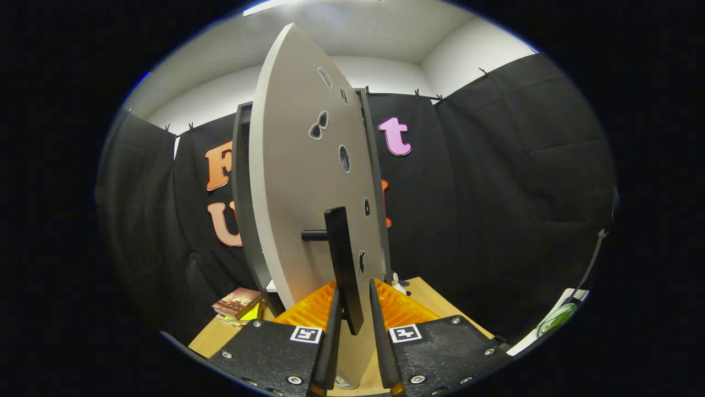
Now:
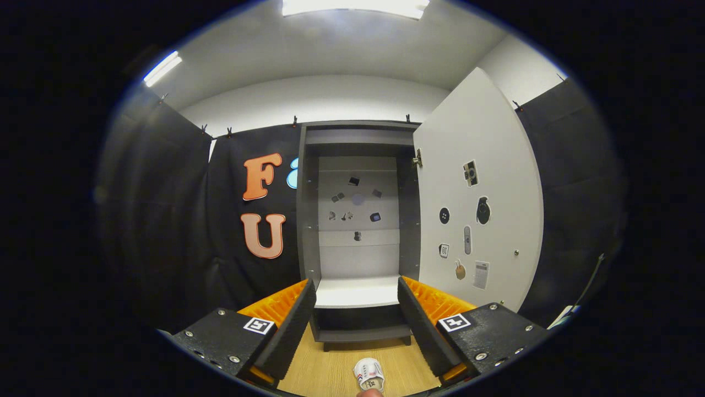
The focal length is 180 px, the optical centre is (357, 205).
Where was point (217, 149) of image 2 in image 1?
[181, 146]
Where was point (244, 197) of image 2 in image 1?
[208, 188]
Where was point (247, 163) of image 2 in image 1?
[207, 154]
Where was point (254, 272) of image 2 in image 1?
[228, 261]
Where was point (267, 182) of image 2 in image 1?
[228, 169]
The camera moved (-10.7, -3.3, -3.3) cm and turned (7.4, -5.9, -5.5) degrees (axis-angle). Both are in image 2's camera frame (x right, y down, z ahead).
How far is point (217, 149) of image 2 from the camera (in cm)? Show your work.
In image 1: (181, 146)
Lens distortion: too large to triangulate
Depth ≈ 91.6 cm
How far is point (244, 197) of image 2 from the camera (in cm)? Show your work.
In image 1: (208, 188)
Lens distortion: too large to triangulate
Depth ≈ 90.4 cm
